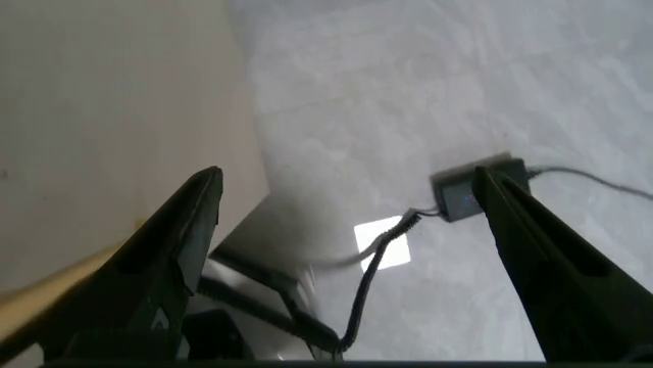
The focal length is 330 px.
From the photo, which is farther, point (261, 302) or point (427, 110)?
point (427, 110)

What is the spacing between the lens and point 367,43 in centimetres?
77.1

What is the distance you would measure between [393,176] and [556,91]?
1.487 ft

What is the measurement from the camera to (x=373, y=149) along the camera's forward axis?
80.8 centimetres

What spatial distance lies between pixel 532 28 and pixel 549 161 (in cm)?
32.7

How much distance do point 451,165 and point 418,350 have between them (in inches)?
19.65

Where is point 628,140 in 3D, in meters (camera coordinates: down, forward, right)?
(-0.111, 0.842, 0.775)

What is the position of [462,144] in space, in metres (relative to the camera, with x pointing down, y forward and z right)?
(-0.097, 0.821, 0.342)

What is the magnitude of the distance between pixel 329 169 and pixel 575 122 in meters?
0.63

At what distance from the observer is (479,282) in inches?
34.36

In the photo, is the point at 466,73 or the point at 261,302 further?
the point at 466,73

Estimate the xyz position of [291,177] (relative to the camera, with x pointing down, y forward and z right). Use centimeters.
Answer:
(-1.6, 80.4, -7.8)

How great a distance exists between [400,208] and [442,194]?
0.345 ft

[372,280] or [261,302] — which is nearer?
[261,302]

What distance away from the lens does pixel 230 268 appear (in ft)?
1.89

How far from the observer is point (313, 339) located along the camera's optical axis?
59.3 centimetres

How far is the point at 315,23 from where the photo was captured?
0.76 m

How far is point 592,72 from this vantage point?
0.81 meters

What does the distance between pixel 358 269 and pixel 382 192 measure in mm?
206

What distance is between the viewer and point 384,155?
813mm

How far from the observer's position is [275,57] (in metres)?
0.76
